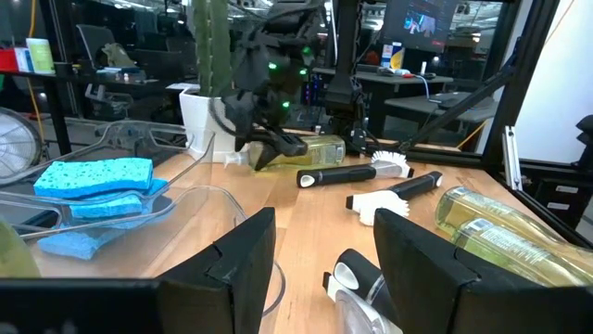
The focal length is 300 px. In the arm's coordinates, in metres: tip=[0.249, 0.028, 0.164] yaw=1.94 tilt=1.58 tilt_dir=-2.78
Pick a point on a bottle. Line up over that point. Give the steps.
Bottle: pixel (488, 228)
Spot straight below the gripper: below the image
Gap right in the image ~ 0.222 m
Gap up in the image ~ 0.207 m
Image right, in the arm's axes = (cos(yaw), sin(yaw)) = (cos(1.94), sin(1.94)) = (-0.361, 0.933)
Image up, in the arm's axes = (-sin(yaw), cos(yaw)) = (-0.933, -0.361)
Move = gap right * image right + gap up * image up = 0.222 * (-0.361, 0.933) + 0.207 * (-0.933, -0.361) = (-0.273, 0.132) m
Goal = tip + move = (0.249, 0.028) + (-0.273, 0.132) = (-0.024, 0.160) m
Distance to move = sqrt((-0.273)**2 + 0.132**2) = 0.303 m
Lined up already (within 0.02 m)? 0.303 >= 0.02, so no
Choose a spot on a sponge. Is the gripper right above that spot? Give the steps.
Sponge: pixel (70, 180)
Spot straight below the gripper: below the image
Gap right in the image ~ -0.246 m
Gap up in the image ~ 0.196 m
Image right, in the arm's axes = (cos(yaw), sin(yaw)) = (cos(1.94), sin(1.94)) = (-0.361, 0.933)
Image up, in the arm's axes = (-sin(yaw), cos(yaw)) = (-0.933, -0.361)
Move = gap right * image right + gap up * image up = -0.246 * (-0.361, 0.933) + 0.196 * (-0.933, -0.361) = (-0.094, -0.300) m
Goal = tip + move = (0.249, 0.028) + (-0.094, -0.300) = (0.155, -0.272) m
Distance to move = sqrt((-0.094)**2 + (-0.300)**2) = 0.314 m
Lined up (within 0.02 m)? 0.314 >= 0.02, so no
